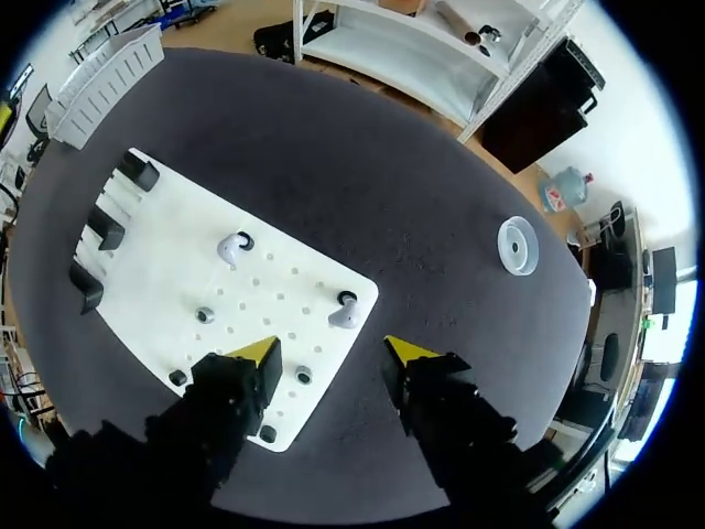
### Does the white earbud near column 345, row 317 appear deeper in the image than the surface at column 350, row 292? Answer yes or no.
no

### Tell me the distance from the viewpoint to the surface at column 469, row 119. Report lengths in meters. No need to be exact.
0.99m

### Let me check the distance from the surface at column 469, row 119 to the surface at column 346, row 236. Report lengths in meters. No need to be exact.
1.33m

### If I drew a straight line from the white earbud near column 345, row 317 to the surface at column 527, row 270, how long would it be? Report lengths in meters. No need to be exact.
0.21m

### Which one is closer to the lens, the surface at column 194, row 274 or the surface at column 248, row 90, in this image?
the surface at column 194, row 274

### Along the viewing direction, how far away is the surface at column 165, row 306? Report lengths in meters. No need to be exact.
0.14m

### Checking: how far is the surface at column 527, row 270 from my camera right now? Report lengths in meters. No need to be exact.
0.19m

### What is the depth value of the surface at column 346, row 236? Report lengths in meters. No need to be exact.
0.18m

